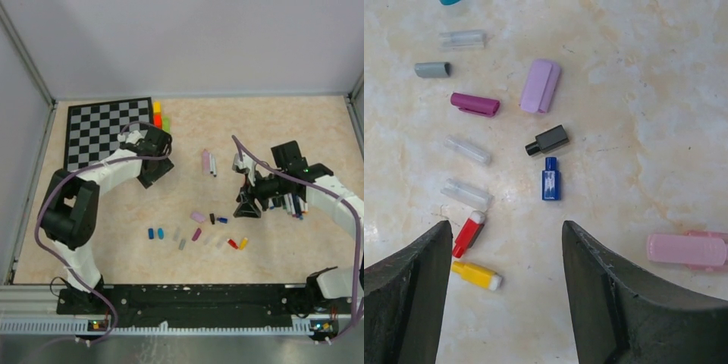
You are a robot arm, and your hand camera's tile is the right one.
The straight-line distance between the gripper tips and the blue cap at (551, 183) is eleven centimetres.
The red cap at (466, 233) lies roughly twelve centimetres from the fingertips.
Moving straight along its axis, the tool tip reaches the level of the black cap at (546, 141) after eleven centimetres.
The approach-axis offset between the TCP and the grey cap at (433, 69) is eighteen centimetres.
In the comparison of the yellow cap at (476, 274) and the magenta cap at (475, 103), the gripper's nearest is the yellow cap.
